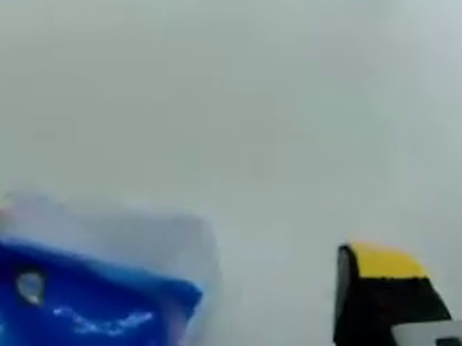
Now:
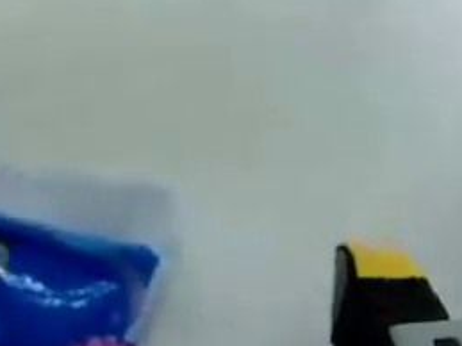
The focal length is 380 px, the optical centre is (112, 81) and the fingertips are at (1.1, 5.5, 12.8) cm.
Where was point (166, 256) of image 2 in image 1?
[209, 290]
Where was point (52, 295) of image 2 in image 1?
[89, 324]
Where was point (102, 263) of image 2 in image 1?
[141, 295]
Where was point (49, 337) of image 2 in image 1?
out of view
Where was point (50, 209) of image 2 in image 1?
[87, 240]
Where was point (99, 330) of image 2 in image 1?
out of view
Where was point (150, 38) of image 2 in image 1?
[176, 59]
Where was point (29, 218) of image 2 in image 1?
[65, 249]
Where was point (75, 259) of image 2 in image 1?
[114, 290]
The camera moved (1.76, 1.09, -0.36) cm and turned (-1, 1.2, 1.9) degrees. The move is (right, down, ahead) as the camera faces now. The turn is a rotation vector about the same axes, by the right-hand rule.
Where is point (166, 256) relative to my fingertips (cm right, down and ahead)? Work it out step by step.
In image 1: (209, 290)
Lens distortion: too large to triangulate
Depth ≈ 18.1 cm
Right of the camera ≈ 2.8 cm
Down from the camera ≈ 9.1 cm
From the fingertips = (right, down, depth) - fingertips = (2.8, 9.1, 18.1) - (1.1, 5.5, 12.8) = (1.7, 3.6, 5.3) cm
Between the fingers? no
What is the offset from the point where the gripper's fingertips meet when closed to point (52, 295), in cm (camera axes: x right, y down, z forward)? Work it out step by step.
In image 1: (89, 324)
Lens distortion: too large to triangulate
Depth ≈ 15.5 cm
Right of the camera ≈ -2.8 cm
Down from the camera ≈ 10.0 cm
From the fingertips = (right, down, depth) - fingertips = (-2.8, 10.0, 15.5) - (1.1, 5.5, 12.8) = (-3.9, 4.5, 2.7) cm
Between the fingers? no
